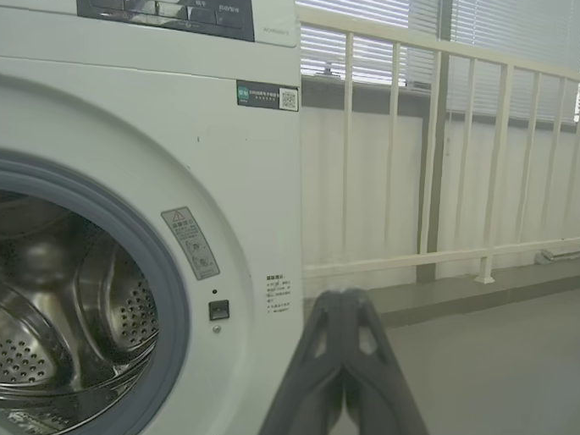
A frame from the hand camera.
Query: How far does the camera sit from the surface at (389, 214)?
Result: 149.8cm
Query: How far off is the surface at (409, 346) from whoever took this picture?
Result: 132.4cm
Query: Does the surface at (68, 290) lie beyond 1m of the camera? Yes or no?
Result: No
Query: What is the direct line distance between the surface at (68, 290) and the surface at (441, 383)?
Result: 93.5cm
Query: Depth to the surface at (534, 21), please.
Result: 160.5cm
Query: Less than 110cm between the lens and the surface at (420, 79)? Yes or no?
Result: No
